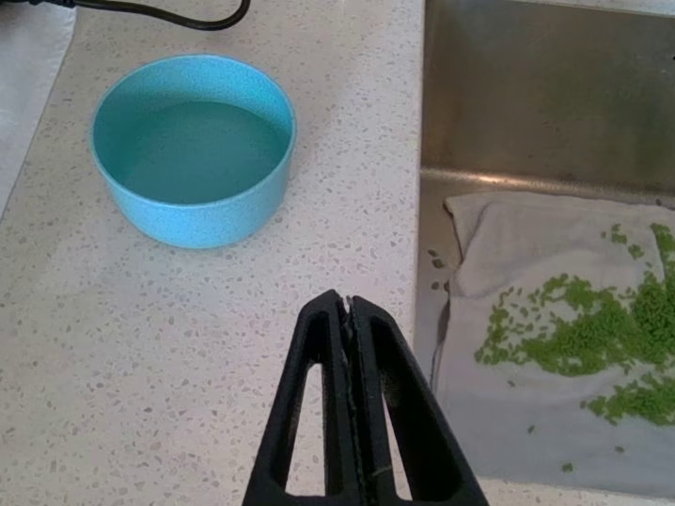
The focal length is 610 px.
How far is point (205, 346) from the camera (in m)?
0.345
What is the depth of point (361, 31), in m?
0.447
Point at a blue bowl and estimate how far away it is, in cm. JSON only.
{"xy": [192, 137], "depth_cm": 38.1}
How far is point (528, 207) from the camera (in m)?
0.675
